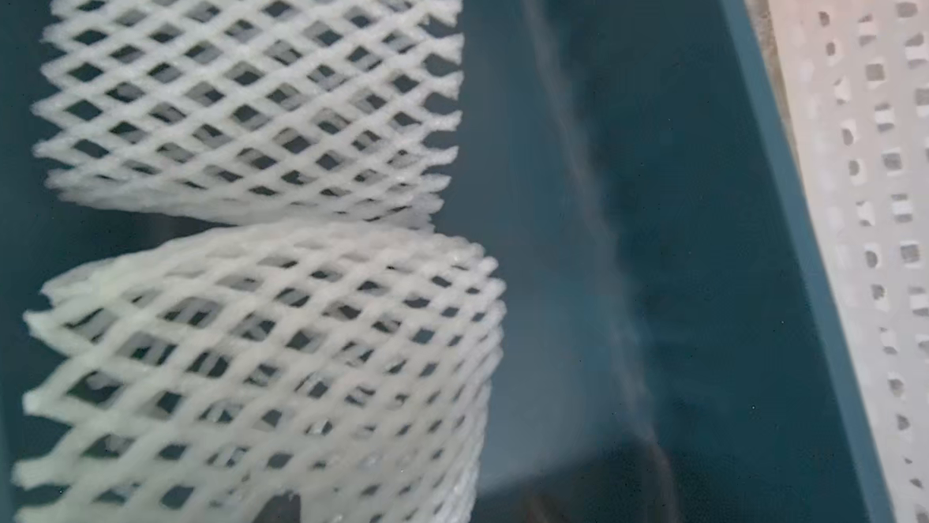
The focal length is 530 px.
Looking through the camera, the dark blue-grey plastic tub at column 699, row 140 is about 0.121 metres away.
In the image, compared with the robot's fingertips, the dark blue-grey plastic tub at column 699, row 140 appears higher.
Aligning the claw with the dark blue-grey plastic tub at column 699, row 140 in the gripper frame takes 0.065 metres to the right and 0.046 metres up.
